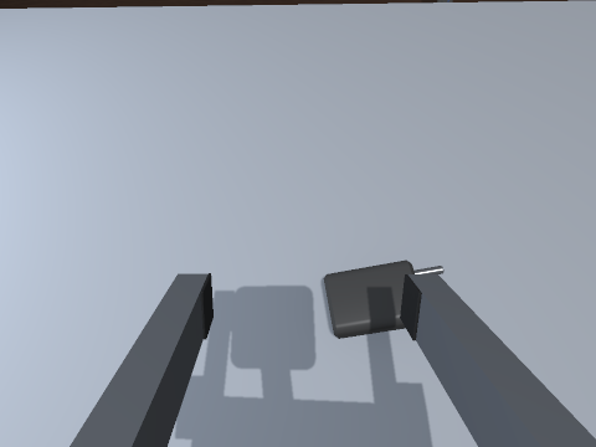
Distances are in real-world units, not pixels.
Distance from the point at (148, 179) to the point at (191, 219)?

Best guess: 55 mm.

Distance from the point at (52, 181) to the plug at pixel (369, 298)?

Best guess: 262 mm.

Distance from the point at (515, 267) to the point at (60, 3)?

Best guess: 2786 mm.

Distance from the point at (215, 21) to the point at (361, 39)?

Best guess: 146 mm.

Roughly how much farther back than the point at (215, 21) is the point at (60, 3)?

1766 mm behind.

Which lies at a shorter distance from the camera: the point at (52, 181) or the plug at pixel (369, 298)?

The plug at pixel (369, 298), I think.

